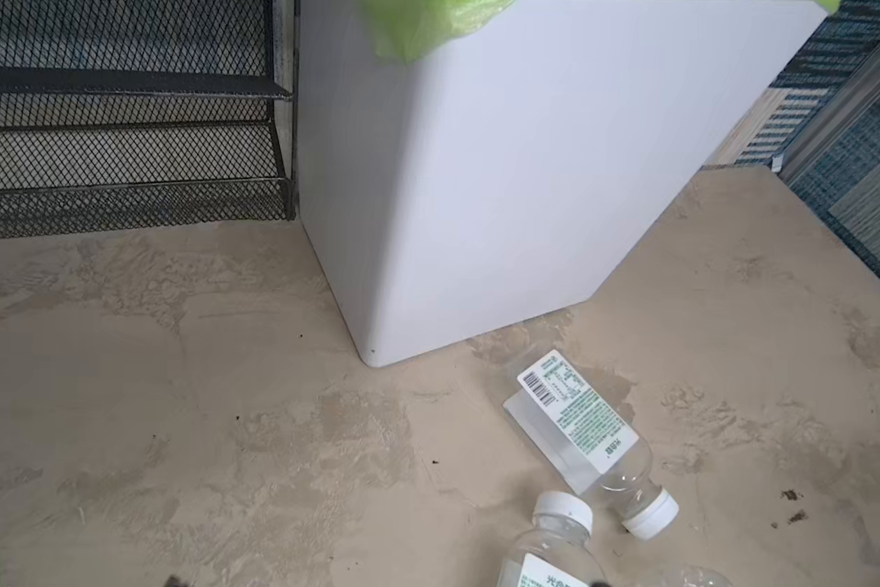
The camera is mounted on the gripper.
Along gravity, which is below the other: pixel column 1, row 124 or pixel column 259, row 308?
Pixel column 259, row 308 is lower.
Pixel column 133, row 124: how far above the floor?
Its height is 8.3 cm.
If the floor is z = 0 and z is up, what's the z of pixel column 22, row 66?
Its height is 12.2 cm.
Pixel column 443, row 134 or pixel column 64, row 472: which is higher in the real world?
Pixel column 443, row 134 is higher.
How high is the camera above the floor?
It's 35.6 cm up.
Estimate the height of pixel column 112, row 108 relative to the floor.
It's 9.5 cm up.
